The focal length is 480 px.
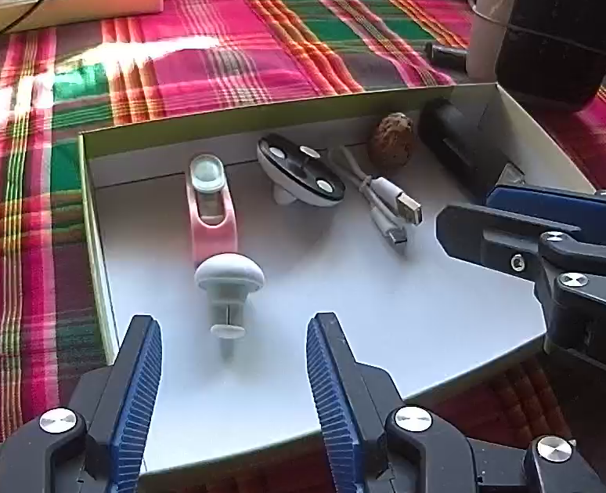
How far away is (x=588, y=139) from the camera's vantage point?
317 millimetres

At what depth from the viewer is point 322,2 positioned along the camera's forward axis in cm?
38.5

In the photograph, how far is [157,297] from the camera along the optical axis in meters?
0.183

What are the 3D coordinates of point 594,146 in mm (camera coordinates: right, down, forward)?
(224, -69, 313)

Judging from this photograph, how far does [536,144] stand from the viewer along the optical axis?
0.818 feet

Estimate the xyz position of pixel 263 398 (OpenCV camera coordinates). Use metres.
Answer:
(-0.013, 0.055, 0.167)

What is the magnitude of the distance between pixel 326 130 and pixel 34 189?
15.0 centimetres

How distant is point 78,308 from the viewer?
0.579 feet

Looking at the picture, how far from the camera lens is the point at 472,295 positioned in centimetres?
21.0

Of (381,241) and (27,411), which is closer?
(27,411)

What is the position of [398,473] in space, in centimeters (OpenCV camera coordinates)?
(1.7, 3.9, 7.5)

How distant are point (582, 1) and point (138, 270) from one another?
0.311 metres

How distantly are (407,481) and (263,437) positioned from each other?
0.307 ft

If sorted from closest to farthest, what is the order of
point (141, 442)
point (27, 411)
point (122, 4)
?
1. point (141, 442)
2. point (27, 411)
3. point (122, 4)

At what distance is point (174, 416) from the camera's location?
0.156m

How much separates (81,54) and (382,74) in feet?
0.674

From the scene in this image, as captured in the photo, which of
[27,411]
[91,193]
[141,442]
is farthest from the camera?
[91,193]

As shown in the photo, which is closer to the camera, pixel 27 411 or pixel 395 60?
pixel 27 411

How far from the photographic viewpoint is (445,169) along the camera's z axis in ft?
0.851

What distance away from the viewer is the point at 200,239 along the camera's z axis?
183 mm

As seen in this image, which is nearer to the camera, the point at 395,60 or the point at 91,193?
the point at 91,193

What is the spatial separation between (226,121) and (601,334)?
0.176m

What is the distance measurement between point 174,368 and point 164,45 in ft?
0.754
